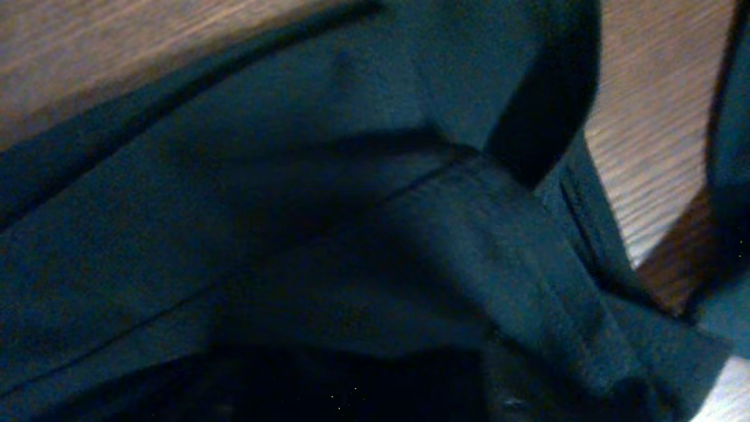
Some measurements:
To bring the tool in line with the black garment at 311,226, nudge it left.
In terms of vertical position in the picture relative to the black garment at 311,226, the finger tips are further down.
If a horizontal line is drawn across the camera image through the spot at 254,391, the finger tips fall above it.
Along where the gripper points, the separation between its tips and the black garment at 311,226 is 1.0 centimeters.
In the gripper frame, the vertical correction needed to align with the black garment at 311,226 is 2.9 centimeters up.
